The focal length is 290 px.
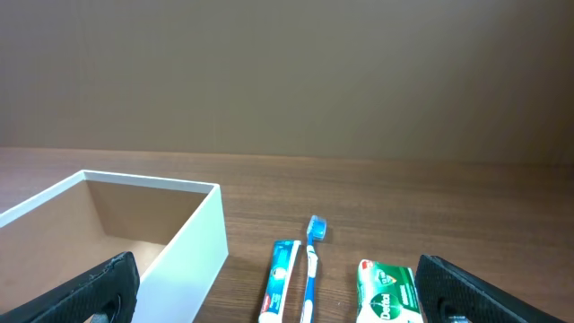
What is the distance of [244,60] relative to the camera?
1.820 feet

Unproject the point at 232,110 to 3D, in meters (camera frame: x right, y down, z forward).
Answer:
(-0.107, -0.103, 0.605)

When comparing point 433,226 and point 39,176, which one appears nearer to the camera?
point 433,226

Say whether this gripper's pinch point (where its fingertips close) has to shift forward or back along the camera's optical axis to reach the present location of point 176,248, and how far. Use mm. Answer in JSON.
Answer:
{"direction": "forward", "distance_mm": 141}

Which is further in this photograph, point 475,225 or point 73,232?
point 475,225

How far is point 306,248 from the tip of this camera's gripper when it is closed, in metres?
0.29

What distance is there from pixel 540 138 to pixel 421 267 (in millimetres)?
660

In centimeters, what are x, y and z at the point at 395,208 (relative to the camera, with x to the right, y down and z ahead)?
(17.3, 7.5, 45.4)

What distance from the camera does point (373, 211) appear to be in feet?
1.48

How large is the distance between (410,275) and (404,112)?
1.178ft

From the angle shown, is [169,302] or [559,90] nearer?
[169,302]

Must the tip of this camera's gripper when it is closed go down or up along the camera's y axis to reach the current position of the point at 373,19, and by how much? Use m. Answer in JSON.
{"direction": "up", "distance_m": 0.278}

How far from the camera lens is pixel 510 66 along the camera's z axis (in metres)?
0.51

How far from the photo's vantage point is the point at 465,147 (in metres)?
0.59

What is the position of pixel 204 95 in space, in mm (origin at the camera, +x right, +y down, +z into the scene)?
(-163, -133, 596)

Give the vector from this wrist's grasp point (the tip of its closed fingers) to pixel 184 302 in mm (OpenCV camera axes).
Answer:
(-90, 93, 165)

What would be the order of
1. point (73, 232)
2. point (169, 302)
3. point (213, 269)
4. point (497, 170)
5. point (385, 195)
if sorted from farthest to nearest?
point (497, 170)
point (385, 195)
point (73, 232)
point (213, 269)
point (169, 302)

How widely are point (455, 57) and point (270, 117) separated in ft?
1.17

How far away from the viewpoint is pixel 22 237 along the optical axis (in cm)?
28.6

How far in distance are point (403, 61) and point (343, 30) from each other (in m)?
0.12

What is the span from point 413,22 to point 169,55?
45.2 cm

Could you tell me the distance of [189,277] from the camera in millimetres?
265

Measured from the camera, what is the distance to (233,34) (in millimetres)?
535

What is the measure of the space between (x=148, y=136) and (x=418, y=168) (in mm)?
584

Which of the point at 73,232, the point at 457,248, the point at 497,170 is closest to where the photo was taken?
the point at 73,232

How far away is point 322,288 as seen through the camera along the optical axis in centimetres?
31.8

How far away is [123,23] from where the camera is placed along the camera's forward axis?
54.6 cm
